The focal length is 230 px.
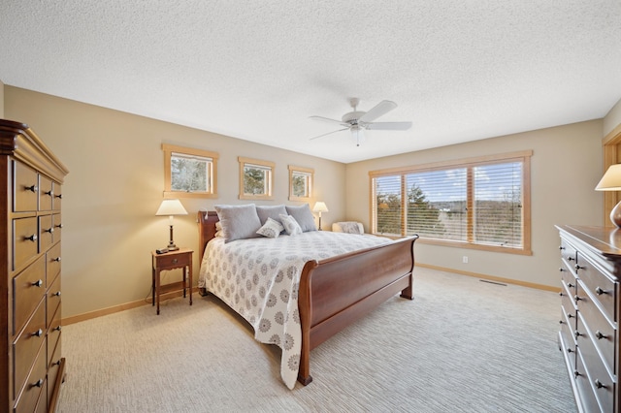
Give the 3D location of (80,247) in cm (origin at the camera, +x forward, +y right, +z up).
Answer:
(270, -268, -48)

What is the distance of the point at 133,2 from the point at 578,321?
3.42 meters

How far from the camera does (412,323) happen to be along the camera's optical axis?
102 inches

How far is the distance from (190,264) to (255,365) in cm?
168

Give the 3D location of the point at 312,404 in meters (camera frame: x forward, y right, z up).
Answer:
(1.54, 0.02, -1.32)

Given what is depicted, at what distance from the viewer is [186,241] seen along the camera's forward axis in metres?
3.49

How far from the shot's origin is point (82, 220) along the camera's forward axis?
271 centimetres

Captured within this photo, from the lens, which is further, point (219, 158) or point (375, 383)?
point (219, 158)

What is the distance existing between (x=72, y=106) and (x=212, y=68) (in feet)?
6.38

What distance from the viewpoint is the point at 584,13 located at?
1.46 meters

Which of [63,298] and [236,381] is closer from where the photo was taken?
[236,381]

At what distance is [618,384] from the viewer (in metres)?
0.90

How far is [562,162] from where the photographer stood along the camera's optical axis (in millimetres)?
3477

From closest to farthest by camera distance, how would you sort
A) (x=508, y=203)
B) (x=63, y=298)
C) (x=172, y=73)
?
(x=172, y=73) < (x=63, y=298) < (x=508, y=203)

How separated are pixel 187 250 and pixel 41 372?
2.00 m

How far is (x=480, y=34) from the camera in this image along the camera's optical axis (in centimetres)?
165

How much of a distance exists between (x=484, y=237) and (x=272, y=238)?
383 centimetres

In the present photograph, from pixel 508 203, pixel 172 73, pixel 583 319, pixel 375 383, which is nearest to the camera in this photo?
pixel 583 319

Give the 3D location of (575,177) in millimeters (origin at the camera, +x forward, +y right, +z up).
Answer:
(3383, 3872, 418)

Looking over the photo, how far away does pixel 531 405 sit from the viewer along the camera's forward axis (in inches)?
59.6

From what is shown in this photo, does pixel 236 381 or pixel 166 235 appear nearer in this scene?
pixel 236 381

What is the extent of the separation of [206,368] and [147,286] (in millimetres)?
1871

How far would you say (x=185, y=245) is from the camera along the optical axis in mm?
3479
